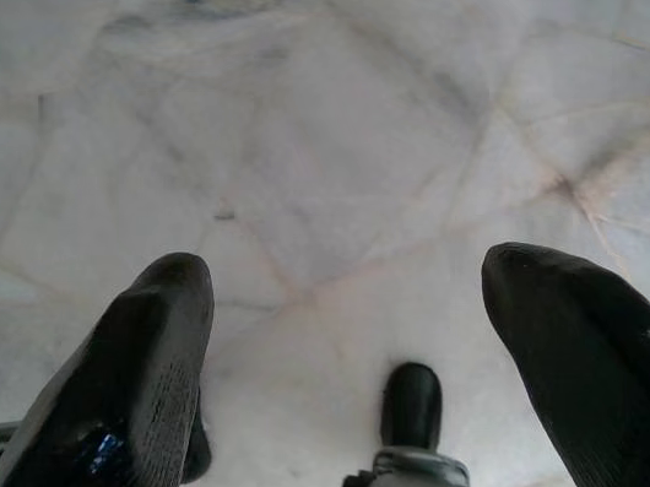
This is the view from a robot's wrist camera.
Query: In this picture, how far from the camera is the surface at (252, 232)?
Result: approximately 70.1 cm
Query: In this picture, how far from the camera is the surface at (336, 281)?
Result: approximately 67.7 cm
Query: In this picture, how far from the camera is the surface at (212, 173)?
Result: approximately 72.3 cm
